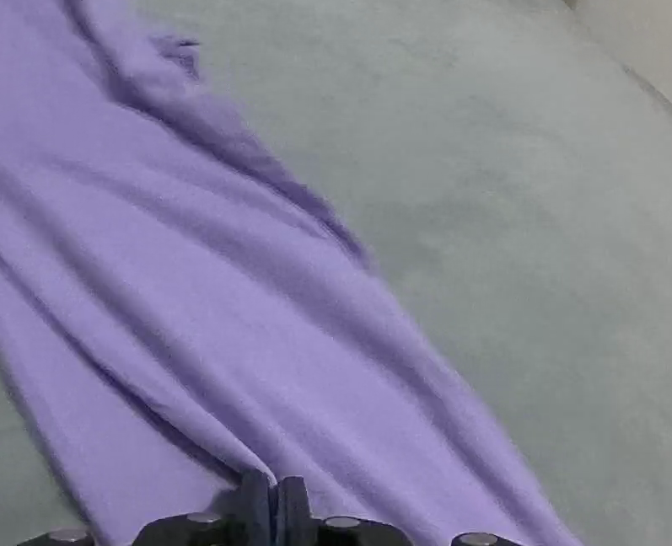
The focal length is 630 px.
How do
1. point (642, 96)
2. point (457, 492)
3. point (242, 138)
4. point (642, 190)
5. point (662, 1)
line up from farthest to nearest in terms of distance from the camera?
1. point (662, 1)
2. point (642, 96)
3. point (642, 190)
4. point (242, 138)
5. point (457, 492)

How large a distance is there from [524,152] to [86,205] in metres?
0.343

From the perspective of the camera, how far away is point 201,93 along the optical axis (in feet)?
0.841

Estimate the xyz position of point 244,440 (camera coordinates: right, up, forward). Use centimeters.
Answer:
(-2.4, -4.5, 16.5)

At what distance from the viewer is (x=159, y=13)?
342mm

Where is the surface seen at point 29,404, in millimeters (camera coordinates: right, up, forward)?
(-76, -32, 141)

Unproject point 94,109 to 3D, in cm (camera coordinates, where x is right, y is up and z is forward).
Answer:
(-9.7, 6.9, 23.9)

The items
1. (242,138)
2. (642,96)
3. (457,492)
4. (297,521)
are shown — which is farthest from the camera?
(642,96)

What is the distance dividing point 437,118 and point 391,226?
154 mm

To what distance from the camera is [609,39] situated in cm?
212.9

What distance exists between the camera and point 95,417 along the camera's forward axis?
5.82 inches

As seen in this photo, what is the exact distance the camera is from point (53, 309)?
16.3cm

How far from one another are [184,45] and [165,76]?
1.62 inches

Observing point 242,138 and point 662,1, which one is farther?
point 662,1

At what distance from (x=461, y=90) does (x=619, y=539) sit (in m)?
0.366

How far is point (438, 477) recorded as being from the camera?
18.2 cm

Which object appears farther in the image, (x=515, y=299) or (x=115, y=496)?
(x=515, y=299)

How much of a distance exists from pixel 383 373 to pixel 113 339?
8.7 centimetres

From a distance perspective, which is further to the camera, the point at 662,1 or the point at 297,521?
the point at 662,1

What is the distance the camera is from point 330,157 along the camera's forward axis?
1.008 feet

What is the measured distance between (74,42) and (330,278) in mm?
172

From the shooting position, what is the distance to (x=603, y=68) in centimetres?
97.3

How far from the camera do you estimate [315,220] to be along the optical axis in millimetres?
240
